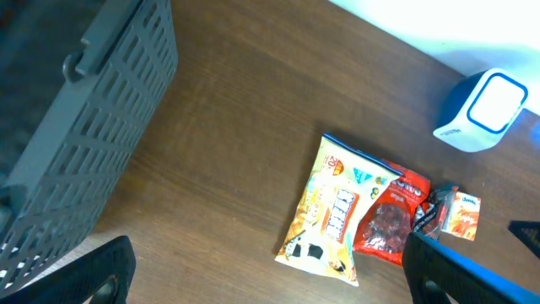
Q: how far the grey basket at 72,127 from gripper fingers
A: Approx. 20.3 centimetres.
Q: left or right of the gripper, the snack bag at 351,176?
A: Right.
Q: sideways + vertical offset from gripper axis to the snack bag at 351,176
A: Right: 12.6 centimetres; down: 15.3 centimetres.
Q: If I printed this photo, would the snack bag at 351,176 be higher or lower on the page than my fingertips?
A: Higher.
